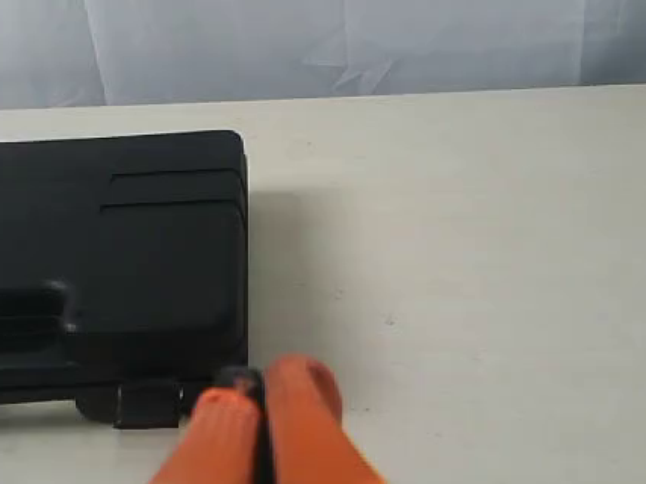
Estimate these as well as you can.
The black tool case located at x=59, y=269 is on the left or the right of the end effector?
left
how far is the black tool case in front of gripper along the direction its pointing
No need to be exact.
10 inches
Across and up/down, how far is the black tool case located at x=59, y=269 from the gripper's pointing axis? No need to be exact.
4 inches left, 3 inches down
